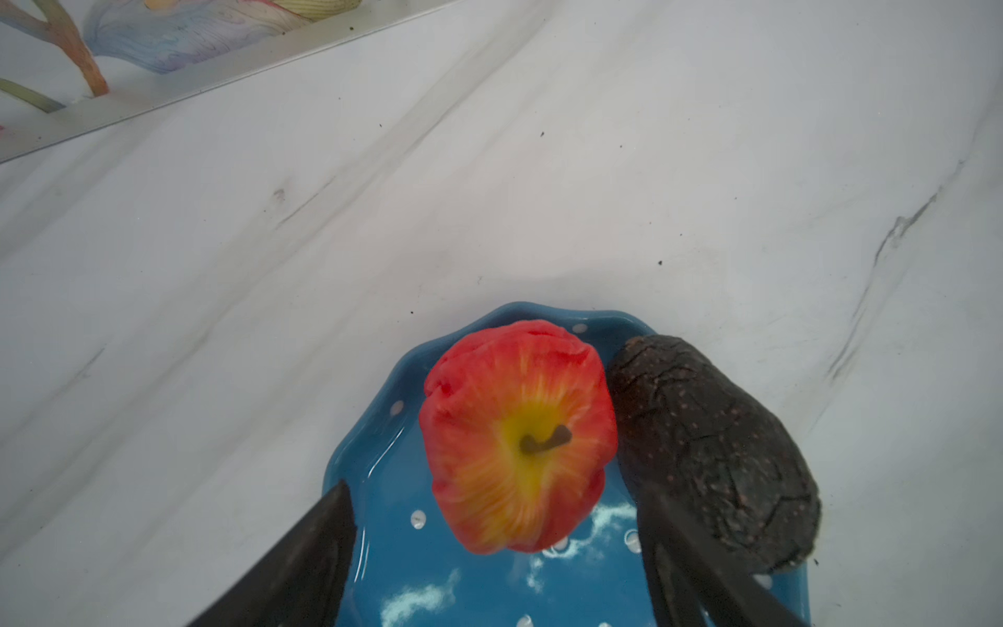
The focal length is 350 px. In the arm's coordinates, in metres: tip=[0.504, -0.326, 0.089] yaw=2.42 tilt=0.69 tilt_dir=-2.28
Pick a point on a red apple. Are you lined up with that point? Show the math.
Red apple: at (516, 434)
Spot straight below the gripper: (497, 504)
Gap right in the picture ≈ 0.005 m
Gap up in the picture ≈ 0.017 m
Picture right, in the arm's axes = (cos(yaw), sin(yaw)) = (cos(2.42), sin(2.42)) = (-0.751, 0.661)
Picture up, in the arm's axes = (-sin(yaw), cos(yaw)) = (-0.661, -0.751)
Move = gap right × picture right + gap up × picture up = 0.005 × (-0.751, 0.661) + 0.017 × (-0.661, -0.751) = (-0.015, -0.009) m
New position = tip + move = (0.504, -0.326) + (-0.015, -0.009) = (0.489, -0.335) m
Distance to move = √((-0.015)² + (-0.009)²) = 0.017 m
Lined up (within 0.02 m)? 0.017 < 0.02, so yes
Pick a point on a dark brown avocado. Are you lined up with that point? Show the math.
Dark brown avocado: at (716, 450)
Spot straight below the gripper: (497, 504)
Gap right in the picture ≈ 0.066 m
Gap up in the picture ≈ 0.011 m
Picture right, in the arm's axes = (cos(yaw), sin(yaw)) = (cos(2.42), sin(2.42)) = (-0.751, 0.661)
Picture up, in the arm's axes = (-sin(yaw), cos(yaw)) = (-0.661, -0.751)
Move = gap right × picture right + gap up × picture up = 0.066 × (-0.751, 0.661) + 0.011 × (-0.661, -0.751) = (-0.057, 0.035) m
New position = tip + move = (0.504, -0.326) + (-0.057, 0.035) = (0.447, -0.291) m
Distance to move = √((-0.057)² + 0.035²) = 0.067 m
Lined up (within 0.02 m)? 0.067 ≥ 0.02, so no
